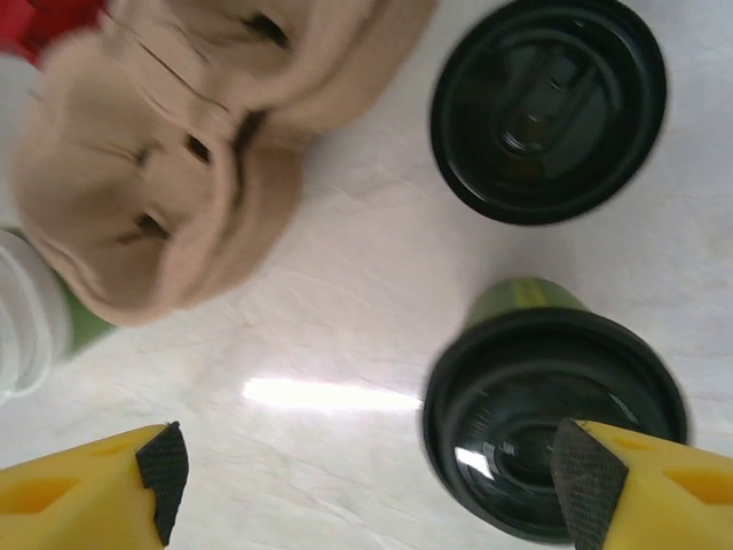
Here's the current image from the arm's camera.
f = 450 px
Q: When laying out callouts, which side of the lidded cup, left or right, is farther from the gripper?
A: right
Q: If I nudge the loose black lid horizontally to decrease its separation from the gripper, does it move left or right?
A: left
